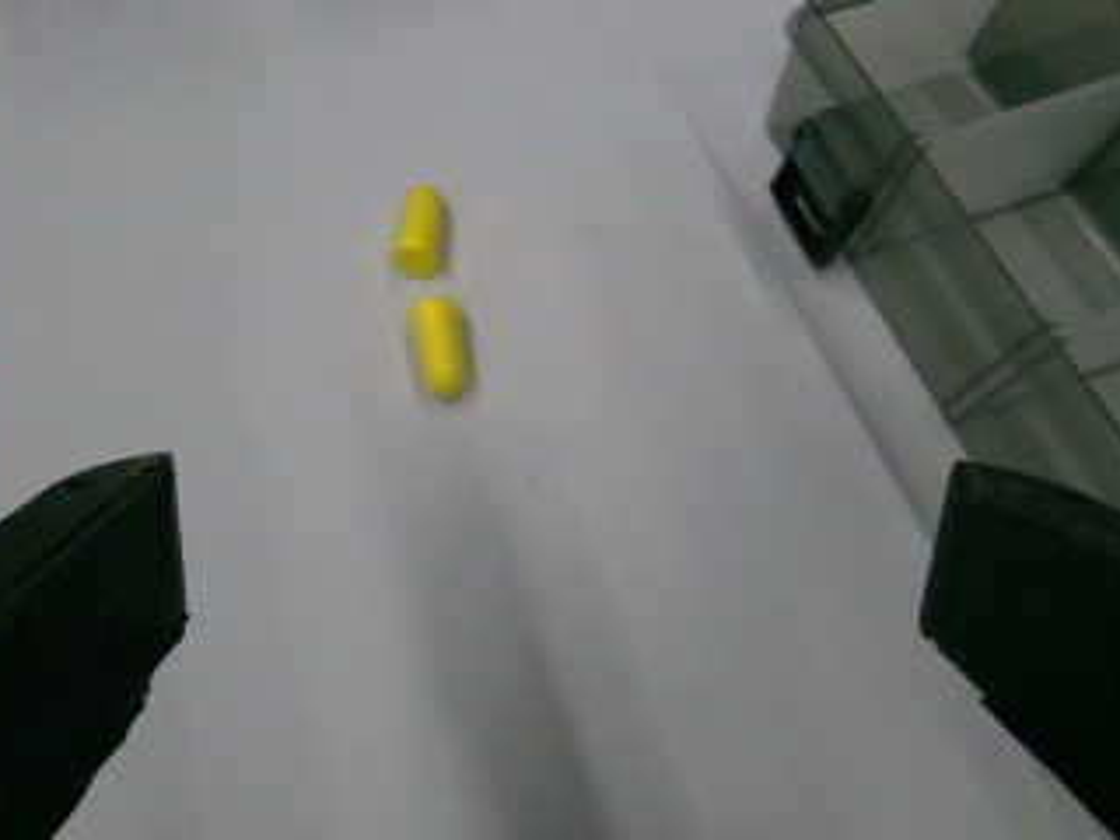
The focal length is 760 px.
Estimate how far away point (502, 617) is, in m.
0.17
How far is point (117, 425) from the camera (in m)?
0.20
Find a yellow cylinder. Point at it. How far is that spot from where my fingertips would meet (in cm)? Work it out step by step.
Where the fingertips would meet: pixel (535, 464), depth ≈ 11.2 cm
Yellow cylinder: pixel (435, 334), depth ≈ 18.7 cm
Forward = object depth - fingertip depth = 18.7 - 11.2 = 7.5 cm
Right of the fingertips ≈ -1.8 cm
Down from the fingertips ≈ -2.7 cm
Distance = √(forward² + right² + down²) = √(7.5² + (-1.8)² + (-2.7)²) = 8.2 cm
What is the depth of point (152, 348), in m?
0.20
